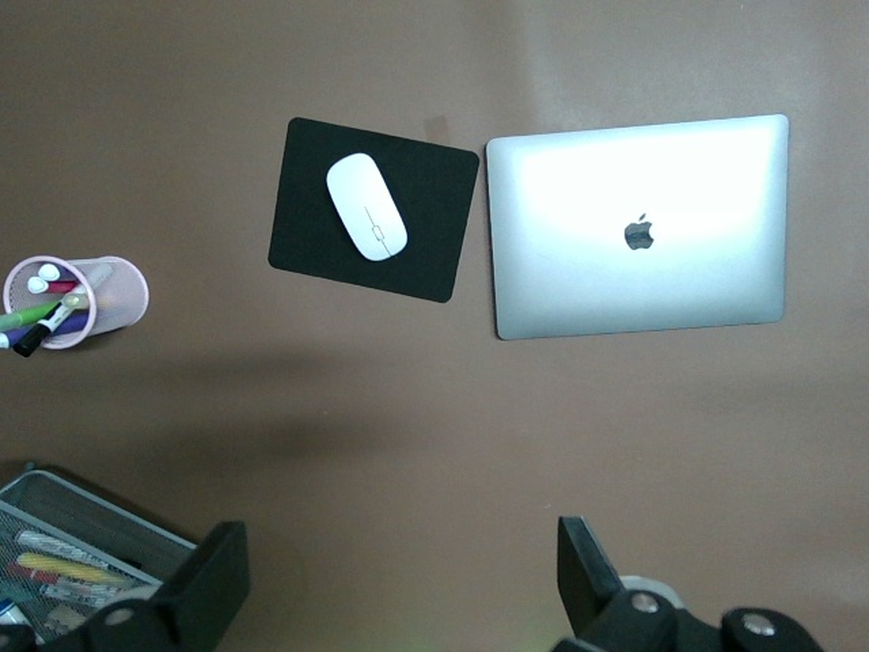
Input: Give your best guess for how wide the laptop @ x=629, y=230 is. [mm]
Output: 208 mm
